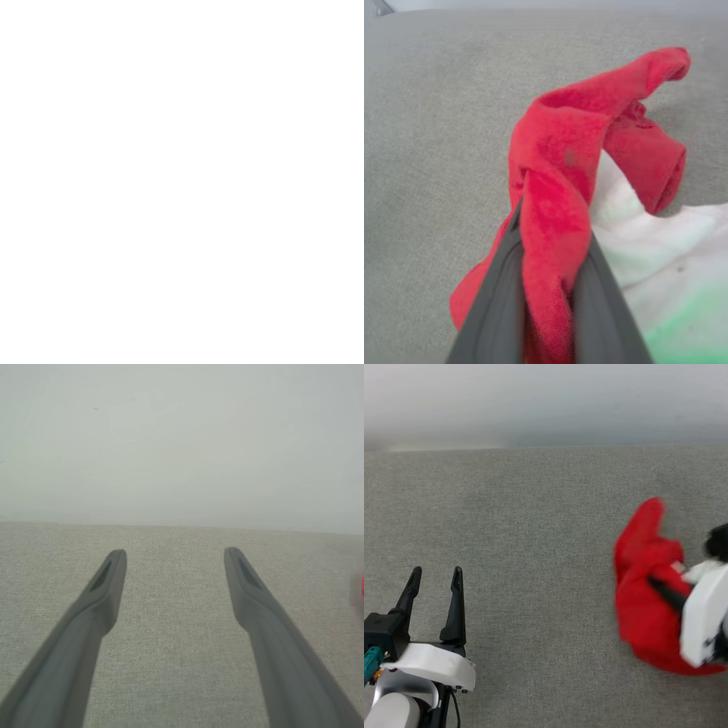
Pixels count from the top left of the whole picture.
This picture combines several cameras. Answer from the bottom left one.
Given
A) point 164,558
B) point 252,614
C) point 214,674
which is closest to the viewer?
point 252,614

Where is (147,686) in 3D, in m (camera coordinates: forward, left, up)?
(0.192, 0.027, -0.108)

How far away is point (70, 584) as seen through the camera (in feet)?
0.905

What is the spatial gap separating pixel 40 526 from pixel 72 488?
0.200 metres

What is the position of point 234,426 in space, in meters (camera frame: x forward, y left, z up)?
(0.523, -0.112, 0.259)

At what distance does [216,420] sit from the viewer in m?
0.514

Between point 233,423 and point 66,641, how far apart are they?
556 millimetres

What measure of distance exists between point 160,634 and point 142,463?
422 millimetres

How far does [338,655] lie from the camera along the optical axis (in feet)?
0.748

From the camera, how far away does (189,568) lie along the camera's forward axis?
0.320 meters

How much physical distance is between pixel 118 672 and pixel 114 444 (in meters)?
0.465

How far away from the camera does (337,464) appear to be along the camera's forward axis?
587 mm

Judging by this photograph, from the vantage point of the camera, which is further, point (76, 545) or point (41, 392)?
point (41, 392)

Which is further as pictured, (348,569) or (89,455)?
(89,455)

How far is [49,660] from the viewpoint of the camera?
0.061m

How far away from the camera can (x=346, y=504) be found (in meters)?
0.650

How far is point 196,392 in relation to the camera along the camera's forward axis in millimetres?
483

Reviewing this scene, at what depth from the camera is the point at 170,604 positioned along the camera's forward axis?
26.2cm

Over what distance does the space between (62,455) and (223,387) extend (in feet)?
1.206

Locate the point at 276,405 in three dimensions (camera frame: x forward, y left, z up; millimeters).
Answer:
(506, -199, 299)

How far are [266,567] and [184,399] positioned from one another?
0.376 meters

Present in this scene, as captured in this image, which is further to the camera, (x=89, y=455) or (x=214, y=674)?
(x=89, y=455)

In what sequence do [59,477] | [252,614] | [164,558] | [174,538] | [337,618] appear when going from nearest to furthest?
1. [252,614]
2. [337,618]
3. [164,558]
4. [174,538]
5. [59,477]
